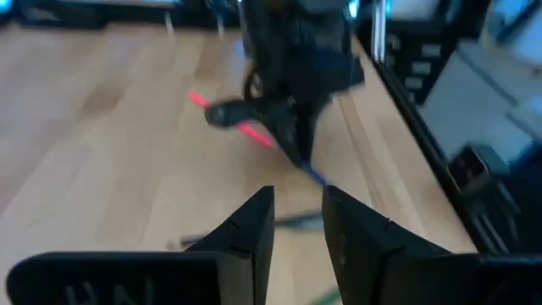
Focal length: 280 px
<question>State the distance between the gripper fingertips and the pink pencil. I need it in centimeters.</question>
<answer>From the fingertips, the distance to the pink pencil comes to 34.5 centimetres.</answer>
